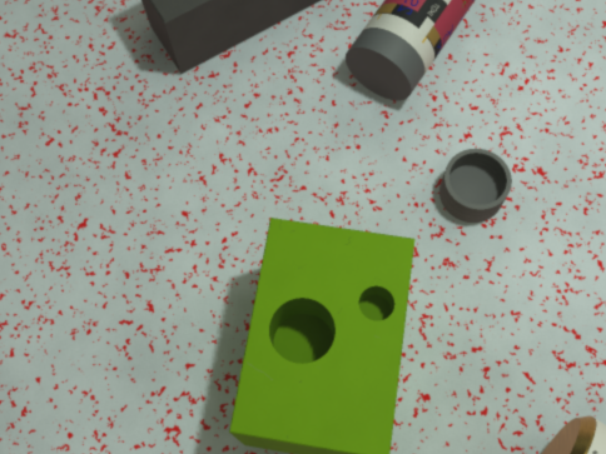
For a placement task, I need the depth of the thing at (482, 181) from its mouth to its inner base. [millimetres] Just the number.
15
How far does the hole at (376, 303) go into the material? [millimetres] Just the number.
16
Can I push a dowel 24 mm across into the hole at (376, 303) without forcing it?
no
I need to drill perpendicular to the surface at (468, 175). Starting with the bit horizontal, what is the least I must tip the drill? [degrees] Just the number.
90
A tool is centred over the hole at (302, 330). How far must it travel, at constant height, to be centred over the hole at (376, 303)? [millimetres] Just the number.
35
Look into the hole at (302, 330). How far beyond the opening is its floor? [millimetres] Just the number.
30
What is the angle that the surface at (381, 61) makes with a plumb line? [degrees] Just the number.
1
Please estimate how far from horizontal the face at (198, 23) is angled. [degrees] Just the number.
90
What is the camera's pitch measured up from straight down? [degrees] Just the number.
20
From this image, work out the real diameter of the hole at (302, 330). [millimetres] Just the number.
29
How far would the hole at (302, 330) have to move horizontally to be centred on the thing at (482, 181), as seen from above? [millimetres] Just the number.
129
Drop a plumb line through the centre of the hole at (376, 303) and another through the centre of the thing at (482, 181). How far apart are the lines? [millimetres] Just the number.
99
